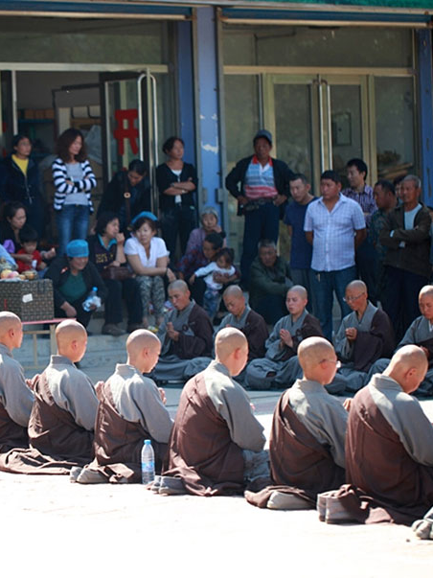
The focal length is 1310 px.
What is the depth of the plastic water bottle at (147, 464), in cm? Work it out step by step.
Edge pixels: (147, 439), (148, 484)
Real size ~ 30.1 cm
Apparent size = sqrt((148 - 147)**2 + (484 - 439)**2) = 45 px
Depth = focal length * real size / apparent size = 1310 * 30.1 / 45 = 876.2 cm
